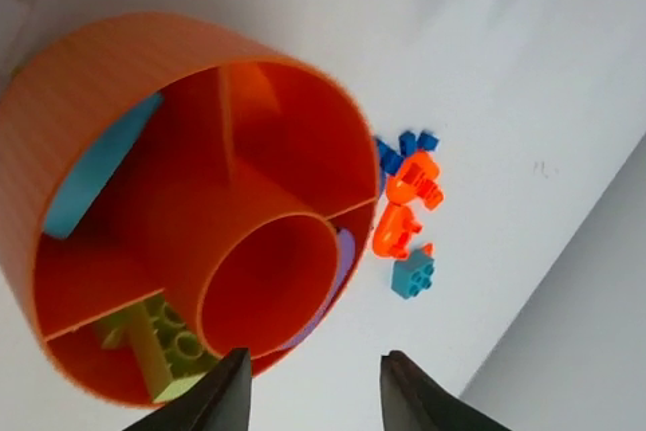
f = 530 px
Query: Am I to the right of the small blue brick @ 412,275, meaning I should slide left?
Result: no
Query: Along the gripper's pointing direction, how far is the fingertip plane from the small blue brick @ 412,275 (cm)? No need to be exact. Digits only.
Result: 22
